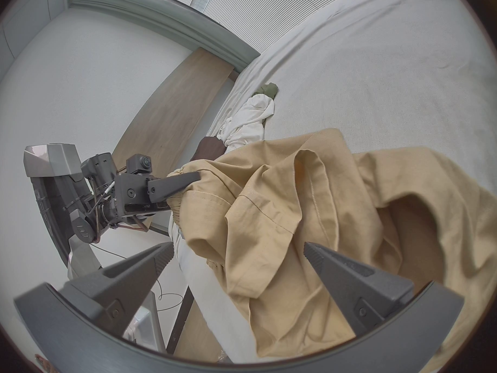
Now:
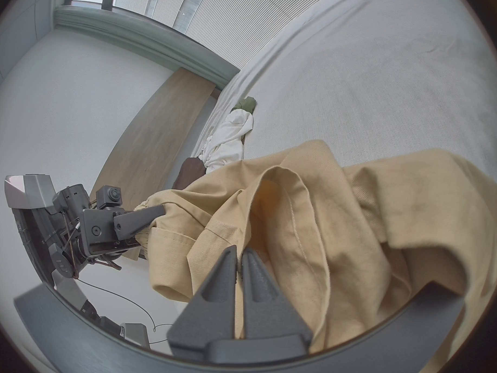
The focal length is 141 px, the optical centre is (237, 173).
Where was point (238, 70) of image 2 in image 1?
[258, 54]
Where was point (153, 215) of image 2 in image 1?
[188, 180]
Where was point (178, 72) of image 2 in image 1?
[197, 52]
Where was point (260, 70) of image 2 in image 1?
[283, 57]
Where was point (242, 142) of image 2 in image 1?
[263, 125]
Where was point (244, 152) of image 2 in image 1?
[264, 134]
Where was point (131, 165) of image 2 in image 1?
[147, 141]
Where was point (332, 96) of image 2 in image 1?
[350, 93]
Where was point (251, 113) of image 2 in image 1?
[273, 99]
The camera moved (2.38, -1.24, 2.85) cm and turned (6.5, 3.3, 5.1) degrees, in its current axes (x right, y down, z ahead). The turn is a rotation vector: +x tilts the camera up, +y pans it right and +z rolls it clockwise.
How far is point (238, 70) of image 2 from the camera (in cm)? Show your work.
Match in image 1: (258, 54)
Lens distortion: too large to triangulate
Depth ≈ 104.2 cm
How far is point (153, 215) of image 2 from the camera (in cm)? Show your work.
Match in image 1: (188, 180)
Lens distortion: too large to triangulate
Depth ≈ 12.7 cm
